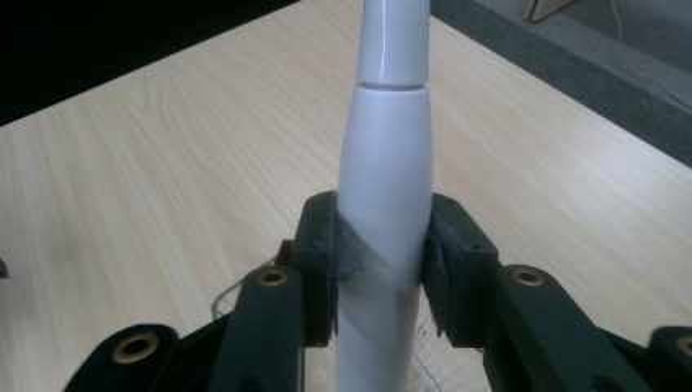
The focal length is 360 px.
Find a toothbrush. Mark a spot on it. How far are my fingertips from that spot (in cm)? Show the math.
Where the fingertips would meet: at (373, 216), depth ≈ 11.2 cm
Toothbrush: at (385, 170), depth ≈ 8.1 cm
Ahead = object depth - fingertip depth = 8.1 - 11.2 = -3.1 cm
Right of the fingertips ≈ 0.0 cm
Down from the fingertips ≈ -1.2 cm
Straight-line distance = √(ahead² + right² + down²) = √((-3.1)² + 0.0² + (-1.2)²) = 3.3 cm
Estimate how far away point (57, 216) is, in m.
0.317
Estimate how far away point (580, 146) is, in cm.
32.2
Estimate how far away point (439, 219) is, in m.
0.087
